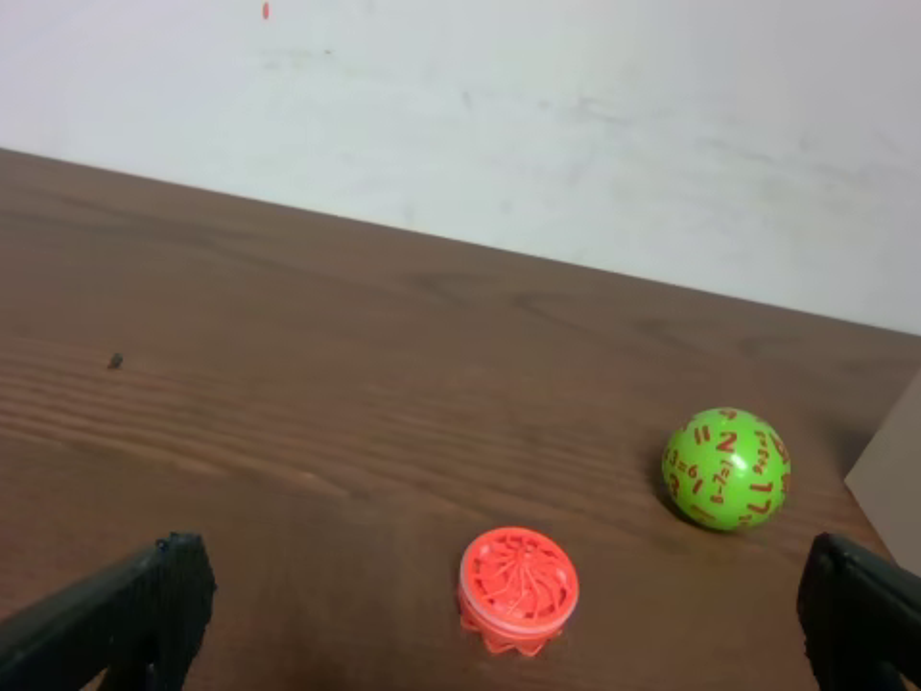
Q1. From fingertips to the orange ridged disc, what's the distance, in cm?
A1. approx. 18.0 cm

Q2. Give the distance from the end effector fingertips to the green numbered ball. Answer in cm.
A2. approx. 25.1 cm

